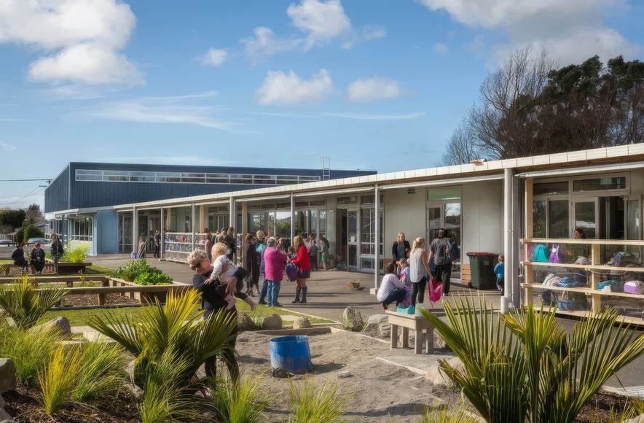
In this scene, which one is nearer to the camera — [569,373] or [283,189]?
[569,373]

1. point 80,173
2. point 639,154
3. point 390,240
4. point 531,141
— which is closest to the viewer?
point 639,154

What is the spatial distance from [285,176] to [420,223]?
38949 mm

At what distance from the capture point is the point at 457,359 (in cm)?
736

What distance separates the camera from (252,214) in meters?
32.2

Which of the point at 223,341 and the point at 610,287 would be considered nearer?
the point at 223,341

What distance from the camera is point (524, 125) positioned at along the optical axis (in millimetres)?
38531

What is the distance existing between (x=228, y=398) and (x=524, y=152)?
3533 centimetres

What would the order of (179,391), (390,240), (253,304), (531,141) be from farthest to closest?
(531,141)
(390,240)
(253,304)
(179,391)

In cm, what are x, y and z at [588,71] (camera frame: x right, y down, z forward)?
(1511, -790, 4003)

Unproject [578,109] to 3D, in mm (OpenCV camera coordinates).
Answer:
(13896, -5554, 38375)

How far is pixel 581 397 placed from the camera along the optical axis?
4.38m

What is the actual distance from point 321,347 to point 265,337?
39.8 inches

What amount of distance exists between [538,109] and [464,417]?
3645cm

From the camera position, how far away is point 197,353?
19.1 feet

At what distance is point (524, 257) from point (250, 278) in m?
6.37

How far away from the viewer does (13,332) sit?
6.59 metres

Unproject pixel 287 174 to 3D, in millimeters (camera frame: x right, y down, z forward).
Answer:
(-2895, -3077, 59156)

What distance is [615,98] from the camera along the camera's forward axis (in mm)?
38281

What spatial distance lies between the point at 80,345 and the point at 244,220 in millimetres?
22901

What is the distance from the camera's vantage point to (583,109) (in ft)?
125

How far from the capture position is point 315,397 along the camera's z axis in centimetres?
568

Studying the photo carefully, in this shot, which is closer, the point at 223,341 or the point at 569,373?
the point at 569,373
